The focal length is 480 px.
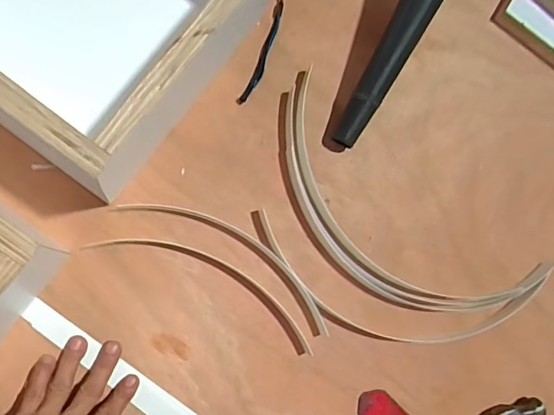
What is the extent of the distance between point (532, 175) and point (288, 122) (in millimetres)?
296

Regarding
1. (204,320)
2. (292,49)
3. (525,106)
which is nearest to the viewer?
(204,320)

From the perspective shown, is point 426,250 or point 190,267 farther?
point 426,250

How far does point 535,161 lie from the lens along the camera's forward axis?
0.598 meters

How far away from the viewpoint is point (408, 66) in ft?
1.875

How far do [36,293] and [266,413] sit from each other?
0.261 meters

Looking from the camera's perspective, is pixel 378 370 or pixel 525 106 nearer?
pixel 378 370

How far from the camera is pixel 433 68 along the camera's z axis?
0.579 metres

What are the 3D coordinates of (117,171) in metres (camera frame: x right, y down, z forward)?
(-0.160, -0.035, 0.477)

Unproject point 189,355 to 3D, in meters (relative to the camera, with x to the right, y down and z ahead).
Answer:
(-0.089, 0.152, 0.477)

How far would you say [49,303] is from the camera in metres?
0.446

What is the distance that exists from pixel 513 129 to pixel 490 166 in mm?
52

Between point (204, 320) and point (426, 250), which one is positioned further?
point (426, 250)

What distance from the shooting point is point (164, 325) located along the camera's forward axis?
476 mm

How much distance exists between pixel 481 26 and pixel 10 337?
61.0 centimetres

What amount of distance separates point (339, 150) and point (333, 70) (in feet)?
0.293

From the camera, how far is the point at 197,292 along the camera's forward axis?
489mm

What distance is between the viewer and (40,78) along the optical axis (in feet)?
1.634

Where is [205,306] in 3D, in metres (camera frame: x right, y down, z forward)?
(-0.074, 0.103, 0.488)

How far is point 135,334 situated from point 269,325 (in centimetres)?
13.9

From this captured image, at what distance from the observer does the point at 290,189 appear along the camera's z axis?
52.2 centimetres

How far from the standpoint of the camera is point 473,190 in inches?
22.75

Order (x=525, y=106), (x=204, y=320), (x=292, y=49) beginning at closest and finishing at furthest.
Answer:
(x=204, y=320)
(x=292, y=49)
(x=525, y=106)
